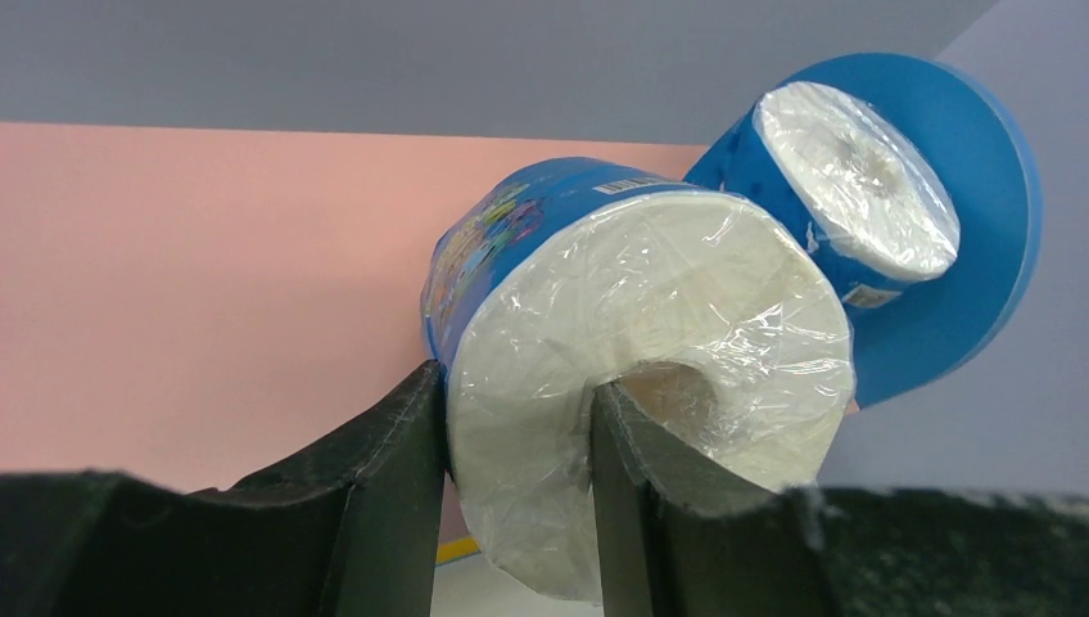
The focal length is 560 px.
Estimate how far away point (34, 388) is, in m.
0.180
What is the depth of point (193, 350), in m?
0.203
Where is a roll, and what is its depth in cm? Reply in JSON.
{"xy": [614, 273], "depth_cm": 12.1}
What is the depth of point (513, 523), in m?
0.131
